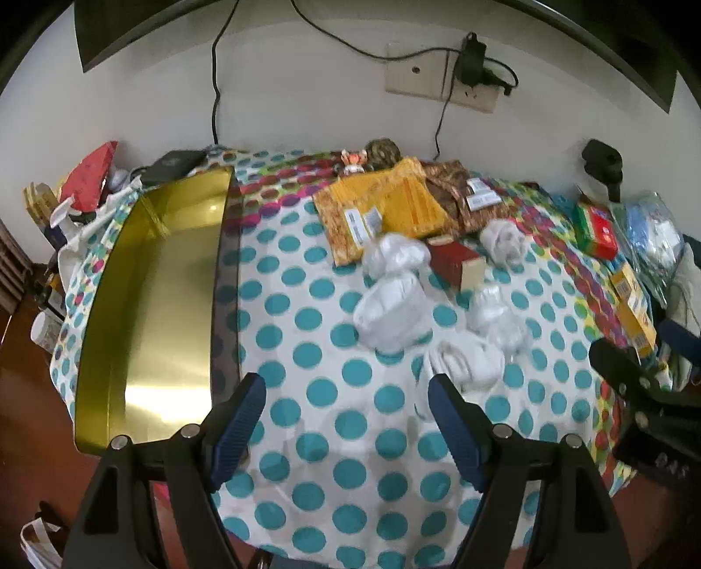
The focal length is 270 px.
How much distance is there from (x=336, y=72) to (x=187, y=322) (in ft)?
1.280

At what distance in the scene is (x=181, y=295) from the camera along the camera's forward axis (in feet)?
0.804

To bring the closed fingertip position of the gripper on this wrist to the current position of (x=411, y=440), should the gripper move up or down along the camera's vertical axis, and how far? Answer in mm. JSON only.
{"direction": "down", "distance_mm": 71}

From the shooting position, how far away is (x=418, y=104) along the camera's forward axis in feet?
1.035

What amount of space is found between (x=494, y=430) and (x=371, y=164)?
1.130ft

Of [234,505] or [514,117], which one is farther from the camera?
[514,117]

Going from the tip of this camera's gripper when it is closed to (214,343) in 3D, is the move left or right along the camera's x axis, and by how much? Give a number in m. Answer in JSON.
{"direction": "left", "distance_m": 0.090}

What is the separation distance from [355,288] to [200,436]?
0.669 ft

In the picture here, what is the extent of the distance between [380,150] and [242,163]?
0.774ft

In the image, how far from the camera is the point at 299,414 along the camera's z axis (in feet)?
0.634

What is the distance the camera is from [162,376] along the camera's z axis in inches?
7.85

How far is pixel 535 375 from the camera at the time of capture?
7.98 inches

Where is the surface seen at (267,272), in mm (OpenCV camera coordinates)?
(-80, -30, 266)

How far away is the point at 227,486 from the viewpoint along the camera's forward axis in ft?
0.517

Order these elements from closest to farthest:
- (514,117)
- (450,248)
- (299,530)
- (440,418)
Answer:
(440,418) < (299,530) < (450,248) < (514,117)

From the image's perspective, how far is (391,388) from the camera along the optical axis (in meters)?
0.204

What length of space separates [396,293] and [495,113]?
0.358 m

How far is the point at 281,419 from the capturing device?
191mm

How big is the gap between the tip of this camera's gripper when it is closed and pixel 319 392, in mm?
84

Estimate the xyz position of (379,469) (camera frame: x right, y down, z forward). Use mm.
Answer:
(24, 123, 169)

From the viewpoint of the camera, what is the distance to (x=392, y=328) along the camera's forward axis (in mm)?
198

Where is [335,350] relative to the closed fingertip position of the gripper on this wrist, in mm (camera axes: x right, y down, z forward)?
(-9, 6, 91)

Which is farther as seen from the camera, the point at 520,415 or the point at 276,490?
the point at 520,415

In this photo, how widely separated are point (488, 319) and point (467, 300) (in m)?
0.049

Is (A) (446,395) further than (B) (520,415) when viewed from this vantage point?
No

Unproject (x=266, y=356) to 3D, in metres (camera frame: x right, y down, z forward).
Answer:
(-0.067, 0.047, 0.218)

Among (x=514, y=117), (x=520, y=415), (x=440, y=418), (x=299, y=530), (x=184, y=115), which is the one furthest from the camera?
(x=184, y=115)
